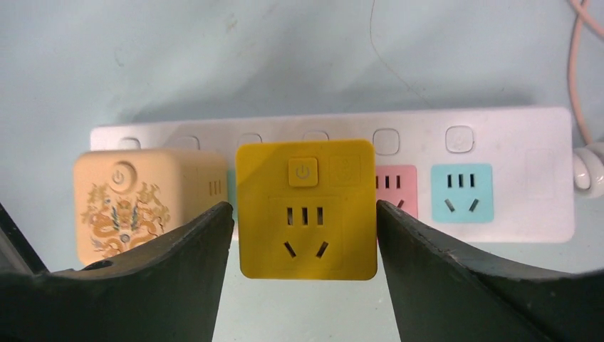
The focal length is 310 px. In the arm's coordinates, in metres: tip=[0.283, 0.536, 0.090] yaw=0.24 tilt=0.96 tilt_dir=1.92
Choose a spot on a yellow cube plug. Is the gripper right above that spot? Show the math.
Yellow cube plug: pixel (305, 181)
Where the gripper would land: (303, 207)
Offset right in the image ~ 0.005 m
Offset up in the image ~ 0.012 m
Image right, in the arm's axes = (cos(yaw), sin(yaw)) = (cos(0.24), sin(0.24)) = (0.971, 0.238)
Image up, in the arm's axes = (-sin(yaw), cos(yaw)) = (-0.238, 0.971)
Move = offset right * image right + offset up * image up = 0.005 * (0.971, 0.238) + 0.012 * (-0.238, 0.971) = (0.002, 0.013) m
Goal = tip + move = (0.283, 0.536) + (0.002, 0.013) = (0.285, 0.549) m
Length of the move = sqrt(0.002**2 + 0.013**2) = 0.013 m
Lined up (within 0.02 m)? 0.013 < 0.02, so yes
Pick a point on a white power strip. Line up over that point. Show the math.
White power strip: pixel (466, 147)
Where the gripper would land: (303, 207)
Offset right in the image ~ 0.090 m
Offset up in the image ~ 0.034 m
Image right, in the arm's axes = (cos(yaw), sin(yaw)) = (cos(0.24), sin(0.24)) = (0.971, 0.238)
Image up, in the arm's axes = (-sin(yaw), cos(yaw)) = (-0.238, 0.971)
Move = offset right * image right + offset up * image up = 0.090 * (0.971, 0.238) + 0.034 * (-0.238, 0.971) = (0.079, 0.054) m
Goal = tip + move = (0.283, 0.536) + (0.079, 0.054) = (0.362, 0.590) m
Length of the move = sqrt(0.079**2 + 0.054**2) = 0.096 m
Lined up before the move (within 0.02 m)? 0.096 >= 0.02, so no
